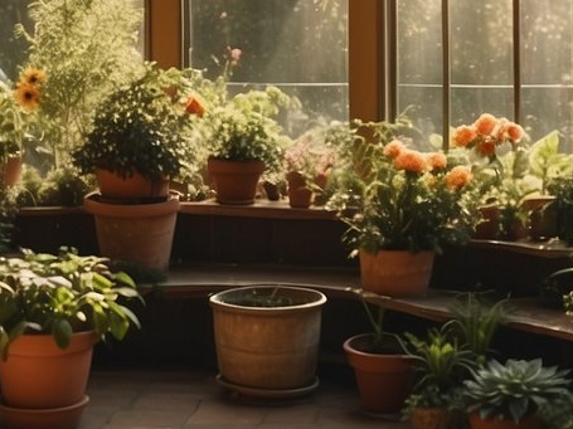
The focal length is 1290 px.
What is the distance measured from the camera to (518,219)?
19.1ft

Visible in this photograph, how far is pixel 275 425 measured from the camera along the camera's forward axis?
18.2 feet

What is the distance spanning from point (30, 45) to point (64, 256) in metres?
1.40

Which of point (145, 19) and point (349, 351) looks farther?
point (145, 19)

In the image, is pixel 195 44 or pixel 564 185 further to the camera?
pixel 195 44

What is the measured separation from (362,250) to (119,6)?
6.40 ft

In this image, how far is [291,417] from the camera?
5684 mm

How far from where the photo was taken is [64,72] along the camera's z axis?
6.56 meters

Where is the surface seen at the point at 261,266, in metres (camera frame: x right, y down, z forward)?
(-0.13, 0.27, 6.73)

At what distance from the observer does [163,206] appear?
6.31m

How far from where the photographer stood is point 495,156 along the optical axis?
19.8ft

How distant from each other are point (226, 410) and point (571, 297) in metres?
1.60

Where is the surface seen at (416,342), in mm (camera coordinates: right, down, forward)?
(533, 525, 5325)

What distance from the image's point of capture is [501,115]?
6.29 metres

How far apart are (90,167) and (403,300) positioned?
1.71 metres

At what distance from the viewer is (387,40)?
6754mm

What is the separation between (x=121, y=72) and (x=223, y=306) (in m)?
1.50

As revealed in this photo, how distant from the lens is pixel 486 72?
250 inches

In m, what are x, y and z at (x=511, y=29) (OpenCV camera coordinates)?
(1.10, -0.90, 6.21)

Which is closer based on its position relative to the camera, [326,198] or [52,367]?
[52,367]

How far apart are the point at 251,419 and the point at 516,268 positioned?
1380 millimetres
